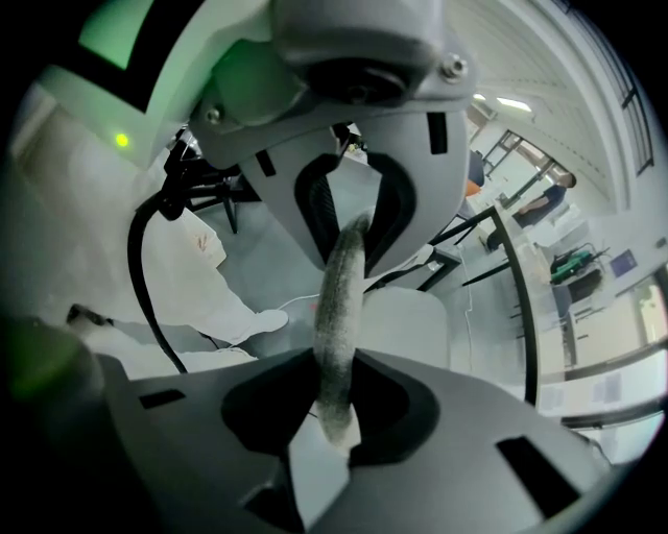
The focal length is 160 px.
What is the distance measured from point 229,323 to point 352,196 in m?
1.395

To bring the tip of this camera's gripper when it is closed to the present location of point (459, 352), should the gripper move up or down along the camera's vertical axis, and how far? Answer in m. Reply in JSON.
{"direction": "down", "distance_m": 0.612}

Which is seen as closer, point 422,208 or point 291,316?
point 422,208

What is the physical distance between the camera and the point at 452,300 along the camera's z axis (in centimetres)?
116.9

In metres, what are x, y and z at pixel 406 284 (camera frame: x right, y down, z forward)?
(0.526, 0.110, 1.116)

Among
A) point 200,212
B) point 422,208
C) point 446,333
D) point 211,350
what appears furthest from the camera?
point 200,212

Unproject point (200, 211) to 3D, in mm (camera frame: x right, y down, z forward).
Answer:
(-1044, -451, 952)

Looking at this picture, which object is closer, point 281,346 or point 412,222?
point 412,222

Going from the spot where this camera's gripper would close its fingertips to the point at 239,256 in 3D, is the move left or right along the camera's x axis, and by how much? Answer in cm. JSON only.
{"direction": "left", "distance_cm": 59.9}

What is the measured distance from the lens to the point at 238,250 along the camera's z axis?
35.64 inches

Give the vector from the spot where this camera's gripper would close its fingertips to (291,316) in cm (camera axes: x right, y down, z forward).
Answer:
(-23.8, 20.6, 72.2)

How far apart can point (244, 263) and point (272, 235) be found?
27.0 cm

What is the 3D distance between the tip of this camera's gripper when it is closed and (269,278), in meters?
0.871

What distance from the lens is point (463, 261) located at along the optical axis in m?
1.435

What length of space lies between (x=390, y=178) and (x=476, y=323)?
5.720 feet

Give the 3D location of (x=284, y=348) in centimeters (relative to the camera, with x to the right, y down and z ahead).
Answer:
(-26.9, 41.3, 74.5)

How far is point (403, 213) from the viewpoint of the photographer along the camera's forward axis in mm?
78

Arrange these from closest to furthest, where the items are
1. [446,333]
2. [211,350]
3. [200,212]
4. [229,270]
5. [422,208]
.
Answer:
[422,208] < [446,333] < [211,350] < [229,270] < [200,212]

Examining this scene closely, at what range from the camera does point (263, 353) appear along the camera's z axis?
70.8 centimetres

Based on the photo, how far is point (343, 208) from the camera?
4.300ft

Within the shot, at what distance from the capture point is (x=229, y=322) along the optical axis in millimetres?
481

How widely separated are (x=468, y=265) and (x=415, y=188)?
1.953 m

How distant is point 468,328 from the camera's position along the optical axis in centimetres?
109.2

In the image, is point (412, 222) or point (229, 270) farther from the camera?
point (229, 270)

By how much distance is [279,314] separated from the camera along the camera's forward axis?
0.792 metres

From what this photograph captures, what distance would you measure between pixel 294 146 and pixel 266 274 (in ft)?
3.030

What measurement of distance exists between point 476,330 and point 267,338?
1.689 metres
